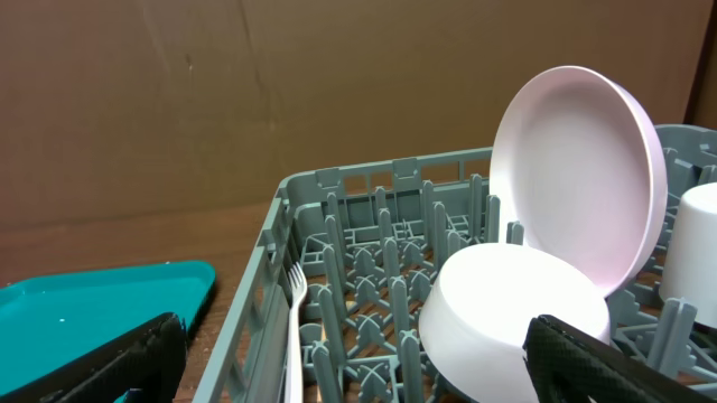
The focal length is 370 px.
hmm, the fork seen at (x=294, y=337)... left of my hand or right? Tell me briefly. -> Compared with the jaws, the fork seen at (x=294, y=337) is off to the left.
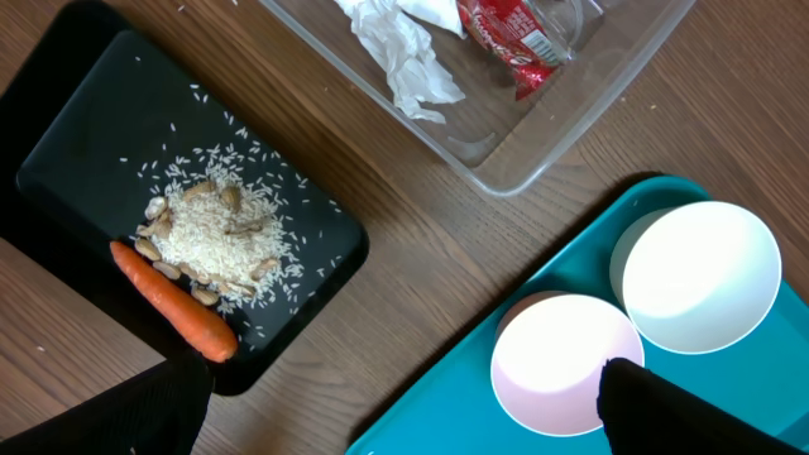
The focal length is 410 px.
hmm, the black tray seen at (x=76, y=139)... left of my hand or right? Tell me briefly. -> Compared with the jaws, the black tray seen at (x=76, y=139) is off to the left.
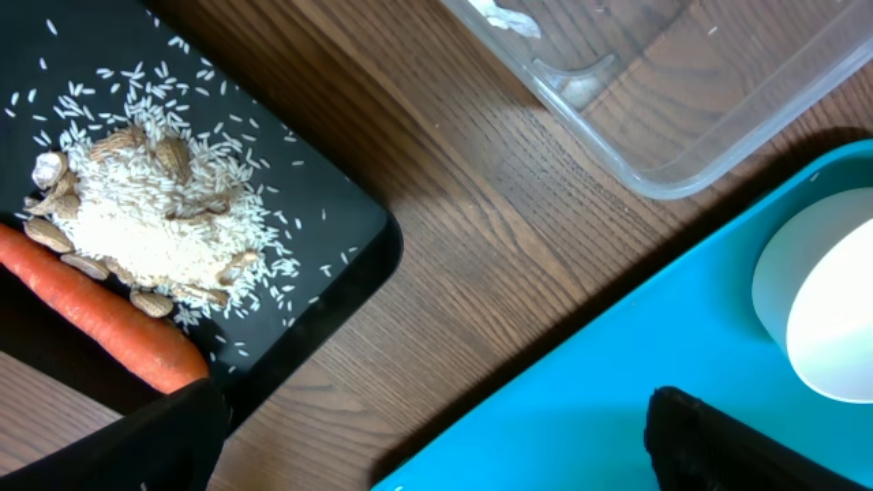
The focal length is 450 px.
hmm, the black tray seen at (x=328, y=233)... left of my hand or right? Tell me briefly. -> Compared with the jaws, the black tray seen at (x=328, y=233) is off to the left.
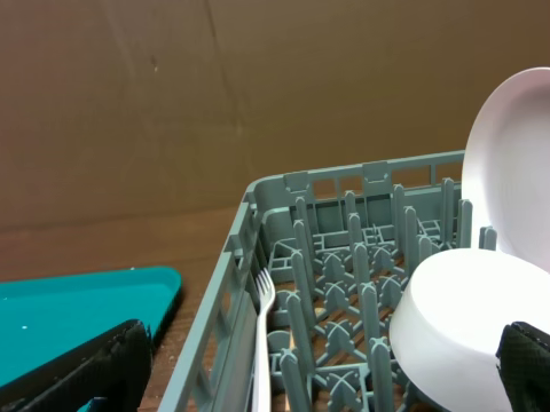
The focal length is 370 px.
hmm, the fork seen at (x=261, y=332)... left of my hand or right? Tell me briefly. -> Compared with the jaws, the fork seen at (x=261, y=332) is off to the left.
